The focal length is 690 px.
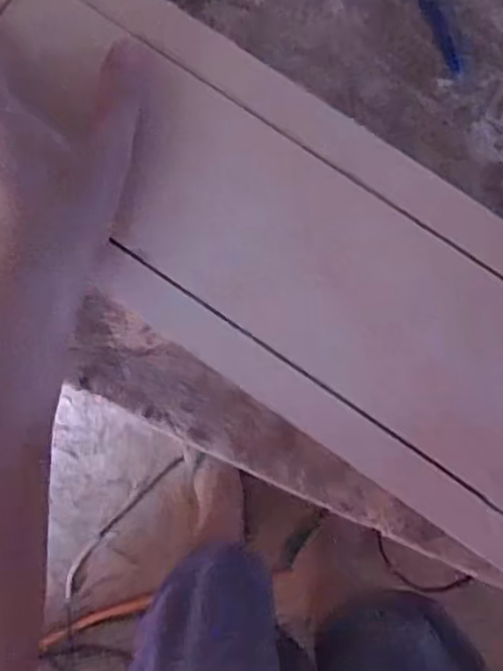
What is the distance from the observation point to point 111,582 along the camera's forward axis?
121.6cm

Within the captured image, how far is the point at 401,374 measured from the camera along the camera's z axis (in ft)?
1.24

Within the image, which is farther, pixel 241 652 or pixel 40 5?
pixel 241 652

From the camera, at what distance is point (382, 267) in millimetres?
374

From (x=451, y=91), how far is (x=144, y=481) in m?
0.99

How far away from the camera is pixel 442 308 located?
14.77 inches

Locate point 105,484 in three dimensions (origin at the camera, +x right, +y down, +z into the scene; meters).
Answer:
(-0.258, 0.258, 1.230)

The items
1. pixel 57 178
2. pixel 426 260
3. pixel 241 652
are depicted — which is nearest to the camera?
pixel 57 178

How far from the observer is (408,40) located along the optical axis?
0.37 m

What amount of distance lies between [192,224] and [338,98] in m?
0.11

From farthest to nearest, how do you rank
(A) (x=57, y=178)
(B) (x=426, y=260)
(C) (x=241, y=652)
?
(C) (x=241, y=652) → (B) (x=426, y=260) → (A) (x=57, y=178)

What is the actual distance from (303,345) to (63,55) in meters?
0.20

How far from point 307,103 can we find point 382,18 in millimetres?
67

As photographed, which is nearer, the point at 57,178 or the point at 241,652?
the point at 57,178

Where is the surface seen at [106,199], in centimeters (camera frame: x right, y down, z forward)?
(-7.6, -7.1, 35.1)

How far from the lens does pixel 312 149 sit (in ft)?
1.20

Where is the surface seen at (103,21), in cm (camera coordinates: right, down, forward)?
(-8.0, -17.1, 35.5)

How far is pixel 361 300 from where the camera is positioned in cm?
37.7

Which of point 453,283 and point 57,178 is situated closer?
point 57,178

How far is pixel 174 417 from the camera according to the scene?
1.306ft

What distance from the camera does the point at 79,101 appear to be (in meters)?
0.34

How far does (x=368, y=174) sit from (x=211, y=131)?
0.09m

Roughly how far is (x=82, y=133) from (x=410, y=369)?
212 mm
